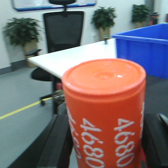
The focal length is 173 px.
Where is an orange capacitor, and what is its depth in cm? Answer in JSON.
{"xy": [104, 115], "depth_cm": 7.7}
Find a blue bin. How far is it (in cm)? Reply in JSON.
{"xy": [165, 49], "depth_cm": 72.6}
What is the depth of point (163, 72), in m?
0.770
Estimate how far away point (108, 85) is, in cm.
7.9
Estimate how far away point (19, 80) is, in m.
2.976
